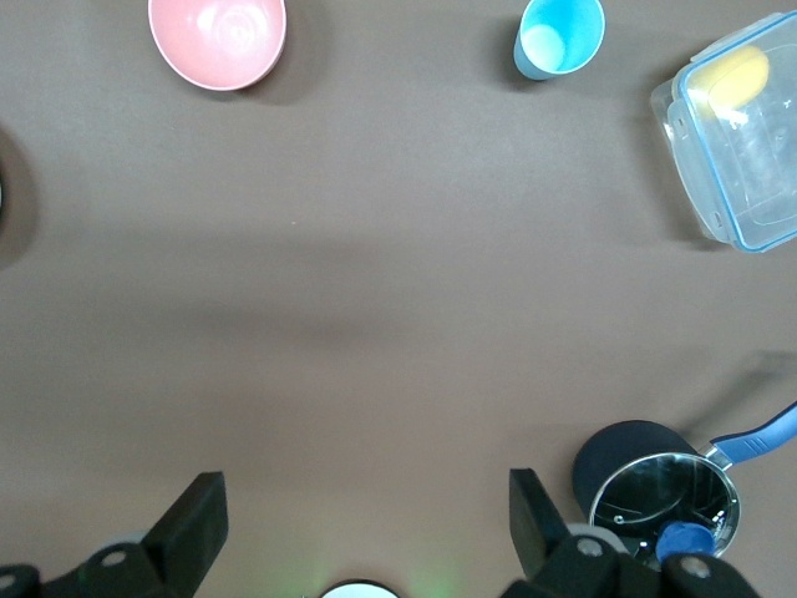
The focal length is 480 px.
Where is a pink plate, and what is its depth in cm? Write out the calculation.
Position in the image: (222, 44)
Endpoints: (157, 45), (283, 45)
Size in pixels = 283 - 157 = 126 px
Actual size ≈ 12.5 cm
Depth = focal length × actual size / size in pixels = 480 × 12.5 / 126 = 47.6 cm
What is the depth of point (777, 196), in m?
0.51
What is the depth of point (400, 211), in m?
0.57
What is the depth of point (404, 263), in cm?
58.1
